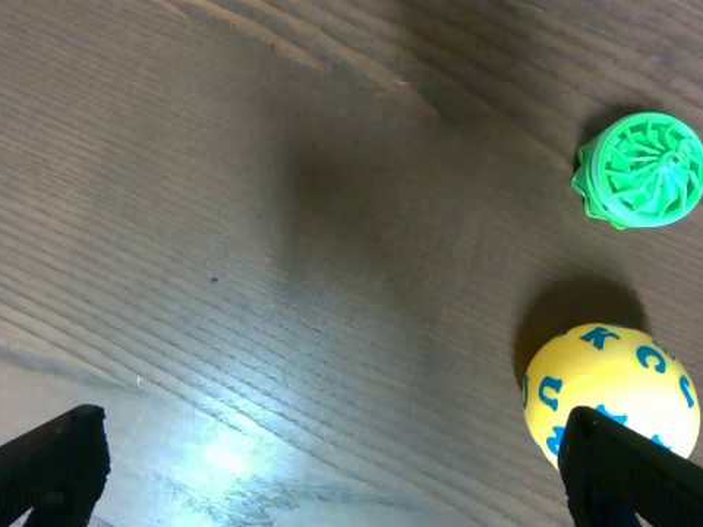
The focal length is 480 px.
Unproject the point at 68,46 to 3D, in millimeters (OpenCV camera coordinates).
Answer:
(-142, -109, 229)

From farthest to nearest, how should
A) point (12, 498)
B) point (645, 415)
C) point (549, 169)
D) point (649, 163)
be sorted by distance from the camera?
point (549, 169), point (649, 163), point (645, 415), point (12, 498)

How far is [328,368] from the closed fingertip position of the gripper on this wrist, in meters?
0.139

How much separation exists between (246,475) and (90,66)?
0.712ft

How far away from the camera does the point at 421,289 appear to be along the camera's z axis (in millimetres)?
236

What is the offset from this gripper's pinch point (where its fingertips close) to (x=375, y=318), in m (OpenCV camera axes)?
(0.017, -0.007, 0.140)

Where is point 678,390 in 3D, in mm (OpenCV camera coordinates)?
(121, 47, 180)

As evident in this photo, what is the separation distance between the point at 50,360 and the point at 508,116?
25.7cm

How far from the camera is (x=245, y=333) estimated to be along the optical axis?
23.1 cm

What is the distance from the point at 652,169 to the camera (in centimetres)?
21.7

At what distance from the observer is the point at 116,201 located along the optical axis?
9.01 inches

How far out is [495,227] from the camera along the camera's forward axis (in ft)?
0.781

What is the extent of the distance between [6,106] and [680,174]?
32.1 cm

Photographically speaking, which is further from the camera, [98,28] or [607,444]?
[98,28]

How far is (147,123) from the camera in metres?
0.230

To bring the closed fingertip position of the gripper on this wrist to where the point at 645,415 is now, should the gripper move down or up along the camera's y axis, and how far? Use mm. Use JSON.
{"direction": "down", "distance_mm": 21}

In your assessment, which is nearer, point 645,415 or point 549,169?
point 645,415

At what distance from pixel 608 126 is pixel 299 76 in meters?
0.156

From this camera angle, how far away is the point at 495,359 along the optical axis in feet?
0.778

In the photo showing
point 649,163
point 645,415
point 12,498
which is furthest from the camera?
point 649,163

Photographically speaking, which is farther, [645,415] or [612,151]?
[612,151]

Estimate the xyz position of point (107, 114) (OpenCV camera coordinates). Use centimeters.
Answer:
(-12.1, -7.4, 22.9)

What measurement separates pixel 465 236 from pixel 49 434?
0.196 meters

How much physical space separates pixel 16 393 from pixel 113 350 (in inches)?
2.08

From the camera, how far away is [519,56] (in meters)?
0.240

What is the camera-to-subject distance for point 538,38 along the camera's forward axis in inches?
9.47

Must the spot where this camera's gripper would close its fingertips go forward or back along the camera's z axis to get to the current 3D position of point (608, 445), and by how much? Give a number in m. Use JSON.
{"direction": "back", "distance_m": 0.017}
